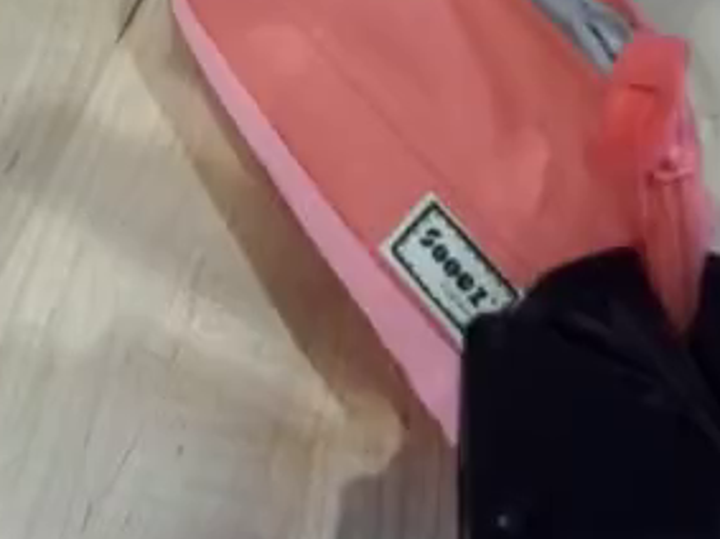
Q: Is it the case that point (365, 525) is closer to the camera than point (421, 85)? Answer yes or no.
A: No.
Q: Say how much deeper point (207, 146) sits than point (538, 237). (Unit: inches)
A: It's 3.7 inches deeper.
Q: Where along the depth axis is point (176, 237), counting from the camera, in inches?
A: Close to 10.7 inches.
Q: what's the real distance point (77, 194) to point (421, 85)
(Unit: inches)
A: About 4.7 inches apart.
